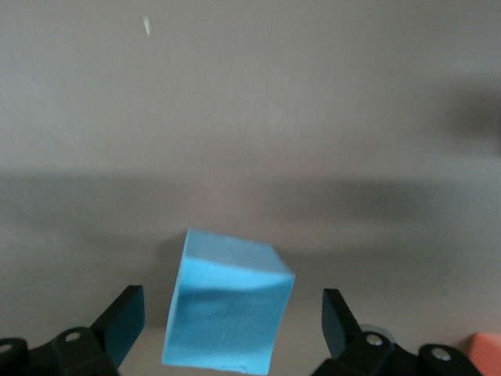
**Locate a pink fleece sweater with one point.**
I'd need a view that shows the pink fleece sweater, and this one doesn't.

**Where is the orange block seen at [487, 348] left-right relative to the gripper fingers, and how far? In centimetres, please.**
21.1cm to the right

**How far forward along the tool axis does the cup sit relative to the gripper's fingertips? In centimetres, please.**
No cup in view, so I can't say.

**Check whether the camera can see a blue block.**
yes

